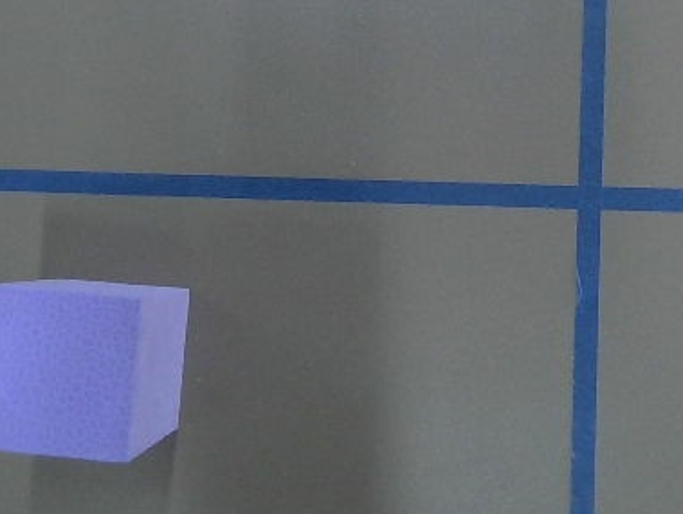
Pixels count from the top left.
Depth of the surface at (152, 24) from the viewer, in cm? 37
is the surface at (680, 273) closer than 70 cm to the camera Yep.
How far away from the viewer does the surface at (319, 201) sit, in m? 0.36
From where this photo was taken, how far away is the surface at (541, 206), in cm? 36
